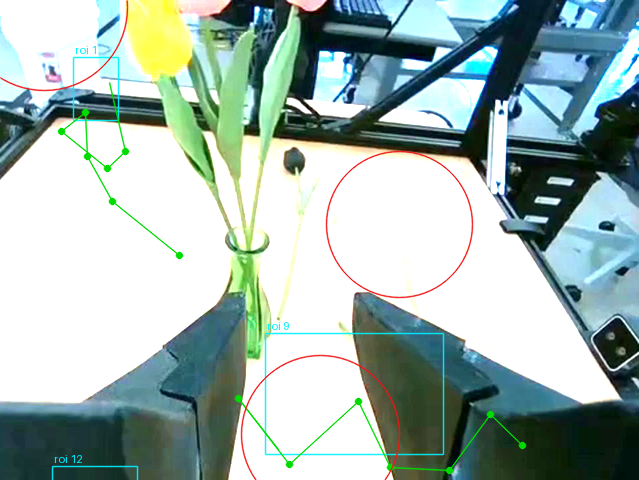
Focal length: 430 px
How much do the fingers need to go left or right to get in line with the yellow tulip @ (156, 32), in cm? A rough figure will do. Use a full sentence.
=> The left/right displacement of the yellow tulip @ (156, 32) relative to the tool tip is 6cm to the left.
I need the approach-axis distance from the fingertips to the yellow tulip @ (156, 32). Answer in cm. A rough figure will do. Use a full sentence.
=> In the pointing direction, the distance still to close between the jaws and the yellow tulip @ (156, 32) is 13cm.
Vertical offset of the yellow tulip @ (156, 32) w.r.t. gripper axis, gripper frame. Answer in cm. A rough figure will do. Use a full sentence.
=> The up/down offset of the yellow tulip @ (156, 32) from the tool axis, in the gripper frame, is 8cm up.
